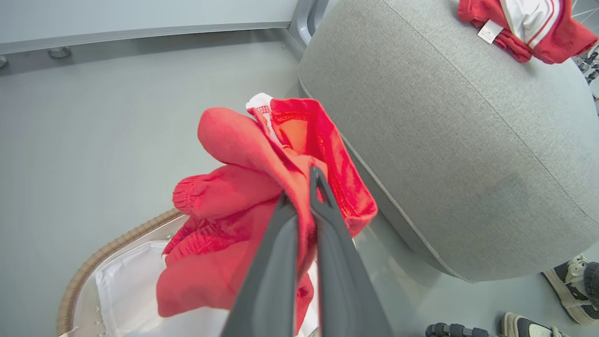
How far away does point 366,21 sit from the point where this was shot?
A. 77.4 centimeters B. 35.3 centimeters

B

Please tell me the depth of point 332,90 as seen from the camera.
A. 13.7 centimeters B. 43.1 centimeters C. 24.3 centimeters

B

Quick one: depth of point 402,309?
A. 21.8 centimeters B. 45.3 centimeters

B

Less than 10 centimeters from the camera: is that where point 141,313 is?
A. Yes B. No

B

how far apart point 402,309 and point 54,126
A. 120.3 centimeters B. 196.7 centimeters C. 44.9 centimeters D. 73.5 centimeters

D

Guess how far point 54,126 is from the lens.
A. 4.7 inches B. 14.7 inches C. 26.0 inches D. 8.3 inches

B

